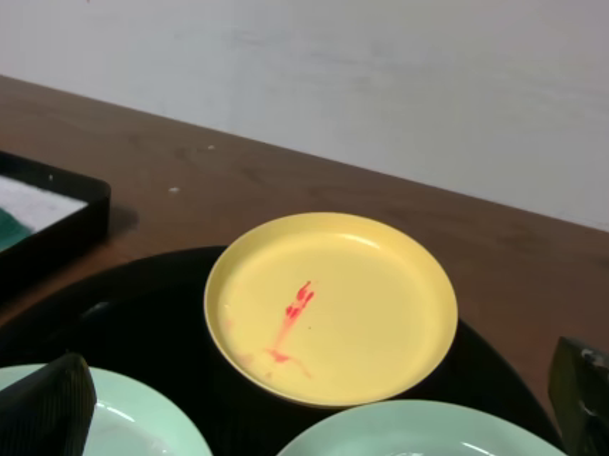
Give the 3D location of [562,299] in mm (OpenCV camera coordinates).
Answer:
(242, 67, 433)

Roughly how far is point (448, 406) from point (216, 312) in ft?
0.55

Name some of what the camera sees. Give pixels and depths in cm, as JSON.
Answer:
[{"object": "tray", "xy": [147, 322], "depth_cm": 34.0}, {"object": "yellow plate", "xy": [328, 302], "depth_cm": 35.7}]

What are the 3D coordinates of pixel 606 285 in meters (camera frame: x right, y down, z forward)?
(0.302, 0.058, 0.459)

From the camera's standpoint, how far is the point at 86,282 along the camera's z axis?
35.6cm

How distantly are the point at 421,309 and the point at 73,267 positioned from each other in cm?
28.9

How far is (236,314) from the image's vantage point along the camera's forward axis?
34.3cm

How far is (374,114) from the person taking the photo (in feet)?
1.95

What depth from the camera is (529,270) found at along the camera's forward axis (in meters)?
0.47

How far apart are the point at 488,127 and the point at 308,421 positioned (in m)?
0.42

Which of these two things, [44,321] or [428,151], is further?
[428,151]

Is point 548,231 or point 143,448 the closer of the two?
point 143,448

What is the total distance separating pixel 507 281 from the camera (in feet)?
1.47

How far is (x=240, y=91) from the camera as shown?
0.65m

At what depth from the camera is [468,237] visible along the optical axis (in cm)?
51.3

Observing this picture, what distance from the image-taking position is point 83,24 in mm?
707

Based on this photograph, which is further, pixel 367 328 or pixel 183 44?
pixel 183 44

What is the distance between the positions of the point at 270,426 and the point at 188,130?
0.51 m
